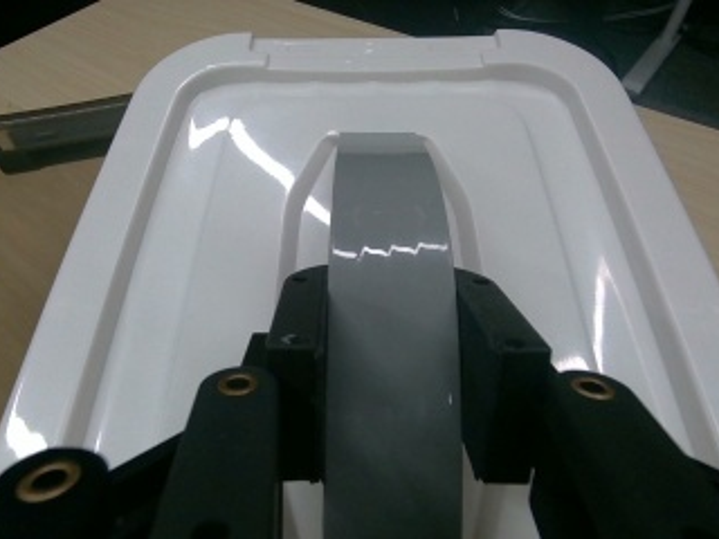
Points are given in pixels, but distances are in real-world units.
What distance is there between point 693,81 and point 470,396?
2.00 meters

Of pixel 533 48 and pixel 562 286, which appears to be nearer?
pixel 562 286

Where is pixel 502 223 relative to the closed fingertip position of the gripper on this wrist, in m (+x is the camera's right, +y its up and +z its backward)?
(0.041, 0.021, -0.043)

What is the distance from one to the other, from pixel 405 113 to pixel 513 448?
140 millimetres

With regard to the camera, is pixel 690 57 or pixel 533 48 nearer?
pixel 533 48

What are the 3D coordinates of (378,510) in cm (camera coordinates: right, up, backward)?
(0.3, -3.8, -7.8)

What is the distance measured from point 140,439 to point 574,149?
161 mm

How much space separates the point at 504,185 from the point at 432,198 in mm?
72

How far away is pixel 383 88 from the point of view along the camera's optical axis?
0.625ft

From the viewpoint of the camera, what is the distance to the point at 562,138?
0.18 metres

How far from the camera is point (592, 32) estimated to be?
1786 mm

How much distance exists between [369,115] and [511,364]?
13.6 cm

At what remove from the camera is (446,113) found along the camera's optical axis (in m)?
0.18

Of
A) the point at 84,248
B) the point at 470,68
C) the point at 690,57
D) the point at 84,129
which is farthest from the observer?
the point at 690,57

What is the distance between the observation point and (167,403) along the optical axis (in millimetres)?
106

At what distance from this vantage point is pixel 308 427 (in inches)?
2.86

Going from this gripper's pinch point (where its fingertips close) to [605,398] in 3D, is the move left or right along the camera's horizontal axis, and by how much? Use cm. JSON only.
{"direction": "right", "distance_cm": 2.9}

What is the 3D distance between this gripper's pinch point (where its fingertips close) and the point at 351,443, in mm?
40

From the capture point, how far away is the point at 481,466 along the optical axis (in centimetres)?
7.6

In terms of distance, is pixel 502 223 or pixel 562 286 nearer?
pixel 562 286

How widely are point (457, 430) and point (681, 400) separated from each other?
5.0 cm

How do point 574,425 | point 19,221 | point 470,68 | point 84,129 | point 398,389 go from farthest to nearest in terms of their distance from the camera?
point 19,221 > point 84,129 > point 470,68 > point 398,389 > point 574,425

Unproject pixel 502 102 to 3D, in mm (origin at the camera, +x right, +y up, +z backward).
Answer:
(54, 63, -187)

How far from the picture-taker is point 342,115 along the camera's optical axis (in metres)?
0.18

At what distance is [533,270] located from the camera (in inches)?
5.53

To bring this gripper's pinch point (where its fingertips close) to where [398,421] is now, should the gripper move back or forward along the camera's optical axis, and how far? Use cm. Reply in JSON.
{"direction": "back", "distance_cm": 3.2}

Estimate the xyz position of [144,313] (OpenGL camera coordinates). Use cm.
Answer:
(-5.7, -1.2, -12.7)
